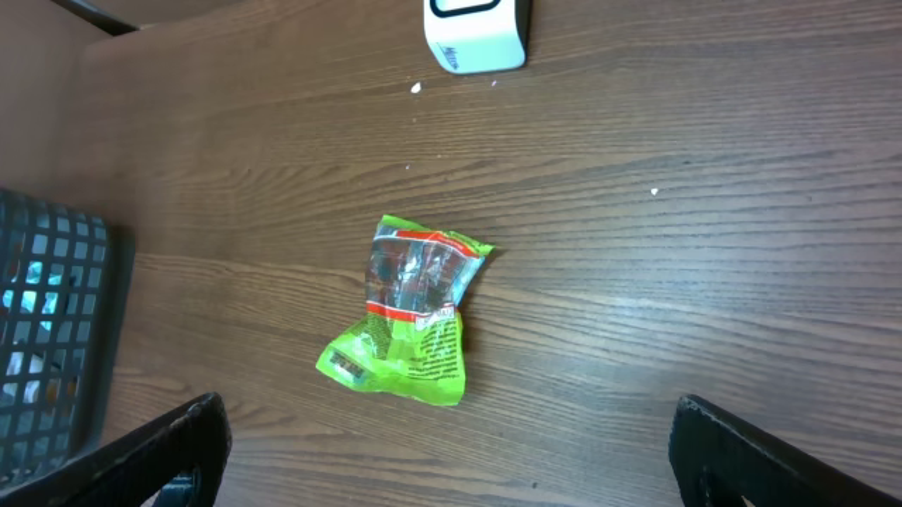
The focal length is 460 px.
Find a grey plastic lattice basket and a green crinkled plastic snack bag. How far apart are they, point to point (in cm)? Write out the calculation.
Grey plastic lattice basket: at (66, 254), depth ≈ 58.9 cm
Green crinkled plastic snack bag: at (396, 354), depth ≈ 40.5 cm
Offset across the image ≈ 45.8 cm
Depth offset = 58.9 − 40.5 = 18.4 cm
Total distance = √(offset across the image² + depth offset²) = √(45.8² + 18.4²) = 49.4 cm
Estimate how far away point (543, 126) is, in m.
0.425
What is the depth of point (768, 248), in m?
0.333
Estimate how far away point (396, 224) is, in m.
0.464
